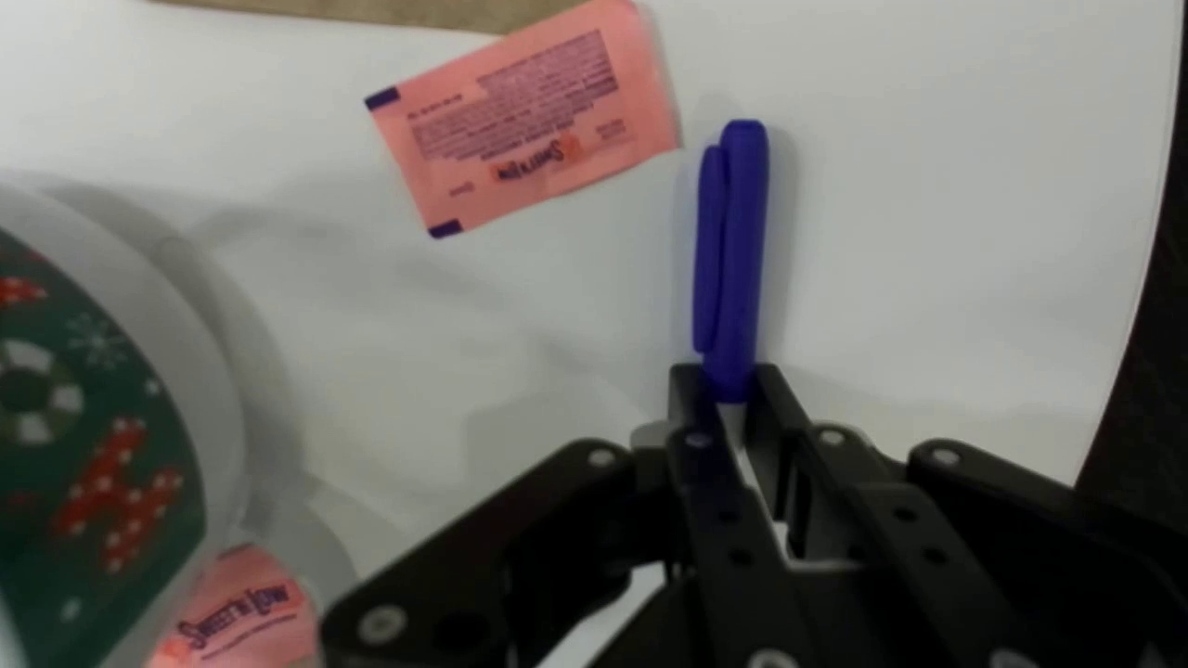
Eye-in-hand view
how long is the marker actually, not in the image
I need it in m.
~0.064 metres
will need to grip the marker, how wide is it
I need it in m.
~0.015 metres
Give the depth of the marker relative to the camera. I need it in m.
~0.146 metres
